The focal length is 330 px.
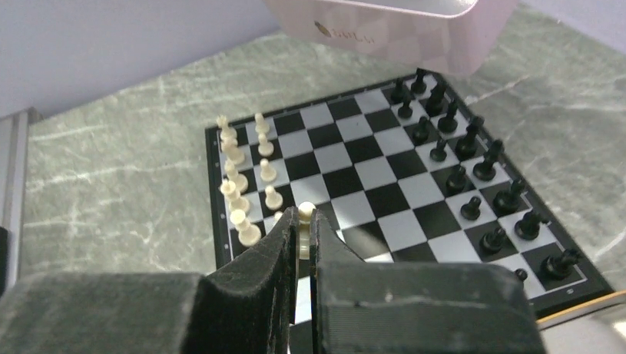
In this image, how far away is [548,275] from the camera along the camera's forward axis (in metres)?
0.24

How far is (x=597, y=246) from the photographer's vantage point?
10.51 inches

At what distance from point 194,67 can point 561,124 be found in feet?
1.53

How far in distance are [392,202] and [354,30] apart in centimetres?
14.6

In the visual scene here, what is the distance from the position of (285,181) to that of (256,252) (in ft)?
0.75

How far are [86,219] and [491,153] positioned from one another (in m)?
0.40

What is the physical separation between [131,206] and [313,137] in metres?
0.20

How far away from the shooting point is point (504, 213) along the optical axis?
27.6 cm

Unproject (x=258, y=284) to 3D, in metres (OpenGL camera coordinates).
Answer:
(-0.011, -0.022, -0.067)

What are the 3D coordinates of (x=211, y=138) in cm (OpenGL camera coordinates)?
(-11.3, 4.3, -37.4)

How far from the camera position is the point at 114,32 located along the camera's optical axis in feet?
1.45

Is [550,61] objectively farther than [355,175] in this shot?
Yes

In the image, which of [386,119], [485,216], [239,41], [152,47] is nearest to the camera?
[485,216]

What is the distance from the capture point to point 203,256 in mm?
306

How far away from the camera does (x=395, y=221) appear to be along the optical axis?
285 mm

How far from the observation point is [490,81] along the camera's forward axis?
39.5cm

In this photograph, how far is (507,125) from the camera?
13.84 inches

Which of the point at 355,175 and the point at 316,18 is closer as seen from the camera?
the point at 316,18

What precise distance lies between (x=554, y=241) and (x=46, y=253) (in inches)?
18.08

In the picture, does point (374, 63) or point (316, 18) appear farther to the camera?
point (374, 63)

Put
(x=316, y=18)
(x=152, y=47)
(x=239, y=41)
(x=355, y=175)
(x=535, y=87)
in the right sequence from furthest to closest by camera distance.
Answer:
(x=239, y=41) → (x=152, y=47) → (x=535, y=87) → (x=355, y=175) → (x=316, y=18)

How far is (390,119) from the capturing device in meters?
0.35

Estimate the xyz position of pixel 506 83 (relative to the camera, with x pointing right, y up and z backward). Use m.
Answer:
(0.231, 0.112, -0.389)
